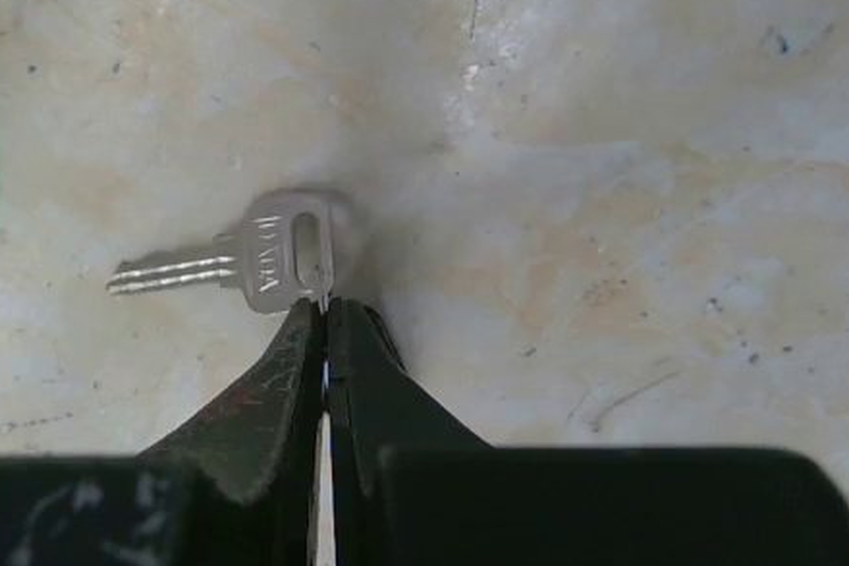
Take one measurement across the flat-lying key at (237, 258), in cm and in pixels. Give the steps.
Real size ≈ 5.2 cm
Opposite edges: (109, 281), (333, 241)
Apparent size = √((333 − 109)² + (281 − 241)²) = 228 px
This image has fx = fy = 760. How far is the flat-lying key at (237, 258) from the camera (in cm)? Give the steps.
Distance from the camera = focal length × real size ÷ apparent size = 760 × 5.2 ÷ 228 = 17.3 cm
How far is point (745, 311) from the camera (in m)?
0.174
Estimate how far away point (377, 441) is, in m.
0.078
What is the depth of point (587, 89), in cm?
14.9
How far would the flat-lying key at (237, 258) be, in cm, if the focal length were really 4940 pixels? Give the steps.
Distance from the camera = focal length × real size ÷ apparent size = 4940 × 5.2 ÷ 228 = 112.7 cm
